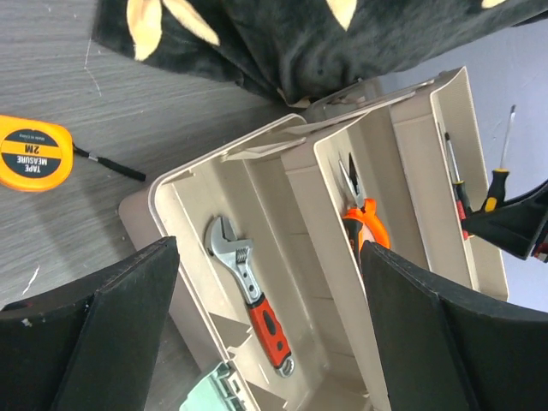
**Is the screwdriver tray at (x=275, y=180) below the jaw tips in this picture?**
no

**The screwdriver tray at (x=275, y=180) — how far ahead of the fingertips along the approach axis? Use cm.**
22.8

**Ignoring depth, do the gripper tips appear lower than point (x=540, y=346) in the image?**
no

